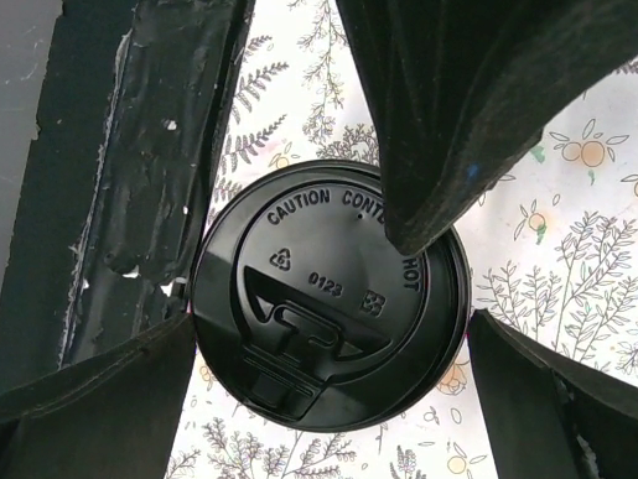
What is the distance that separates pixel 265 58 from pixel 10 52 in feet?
0.59

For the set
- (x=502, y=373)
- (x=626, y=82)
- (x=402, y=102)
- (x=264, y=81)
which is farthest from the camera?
(x=264, y=81)

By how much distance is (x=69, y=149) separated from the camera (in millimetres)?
314

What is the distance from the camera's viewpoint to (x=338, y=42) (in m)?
0.28

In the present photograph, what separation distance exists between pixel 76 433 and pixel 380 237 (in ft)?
0.31

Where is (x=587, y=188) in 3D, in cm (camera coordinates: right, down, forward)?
(13.4, -2.5, 23.8)

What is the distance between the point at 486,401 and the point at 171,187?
228mm

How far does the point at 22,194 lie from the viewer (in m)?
0.32

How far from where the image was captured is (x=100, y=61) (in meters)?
0.31

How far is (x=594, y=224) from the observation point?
0.24m

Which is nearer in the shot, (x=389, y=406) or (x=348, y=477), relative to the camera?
(x=389, y=406)

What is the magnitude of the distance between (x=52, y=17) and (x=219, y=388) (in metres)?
0.26

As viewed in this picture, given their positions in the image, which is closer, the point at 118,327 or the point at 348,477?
the point at 348,477

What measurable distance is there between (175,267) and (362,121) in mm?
139

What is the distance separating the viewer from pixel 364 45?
0.10 m

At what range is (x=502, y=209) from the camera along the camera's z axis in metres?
0.25

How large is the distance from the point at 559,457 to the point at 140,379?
0.09m

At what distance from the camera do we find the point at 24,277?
31.7 cm

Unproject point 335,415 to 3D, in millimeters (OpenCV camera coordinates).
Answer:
(5, 53, 143)

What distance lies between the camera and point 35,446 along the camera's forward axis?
7.1 centimetres

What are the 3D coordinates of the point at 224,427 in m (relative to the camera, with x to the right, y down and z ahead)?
(-0.054, 0.109, 0.277)

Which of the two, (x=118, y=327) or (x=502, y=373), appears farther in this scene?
(x=118, y=327)

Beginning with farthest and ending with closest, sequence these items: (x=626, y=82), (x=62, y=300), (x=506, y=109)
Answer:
(x=62, y=300) → (x=626, y=82) → (x=506, y=109)
